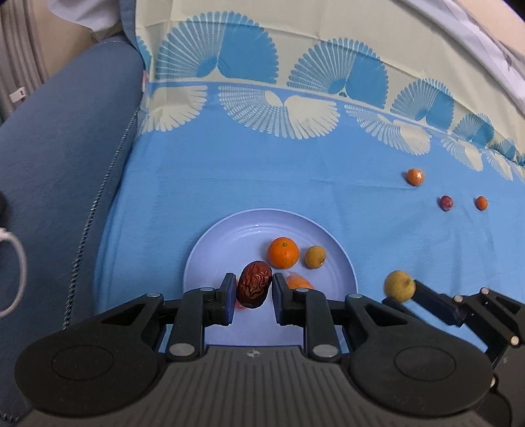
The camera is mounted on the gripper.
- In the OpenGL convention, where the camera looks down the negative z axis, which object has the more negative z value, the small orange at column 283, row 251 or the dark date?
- The small orange
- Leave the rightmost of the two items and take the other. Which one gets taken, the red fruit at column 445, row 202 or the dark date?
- The dark date
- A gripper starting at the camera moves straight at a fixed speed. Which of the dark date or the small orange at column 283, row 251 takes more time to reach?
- The small orange
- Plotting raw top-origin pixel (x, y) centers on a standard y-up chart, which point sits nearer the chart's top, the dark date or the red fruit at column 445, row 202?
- The dark date
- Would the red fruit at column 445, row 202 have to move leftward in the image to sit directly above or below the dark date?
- Yes
